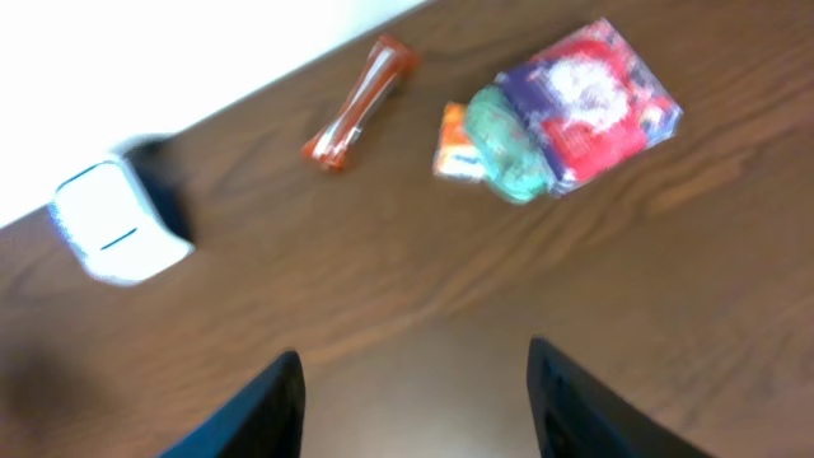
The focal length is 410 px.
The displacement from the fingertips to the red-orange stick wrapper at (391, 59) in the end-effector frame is 0.7 in to the left, 2.0 in up and 17.3 in forward.
